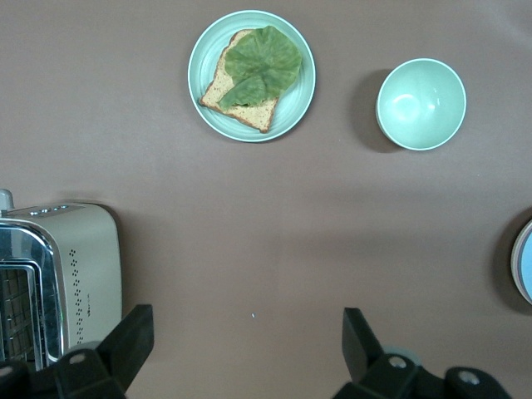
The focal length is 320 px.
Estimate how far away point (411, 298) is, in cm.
57.2
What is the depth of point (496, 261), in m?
0.566
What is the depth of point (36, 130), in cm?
52.7
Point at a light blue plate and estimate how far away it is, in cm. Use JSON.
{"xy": [294, 103], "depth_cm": 51.7}
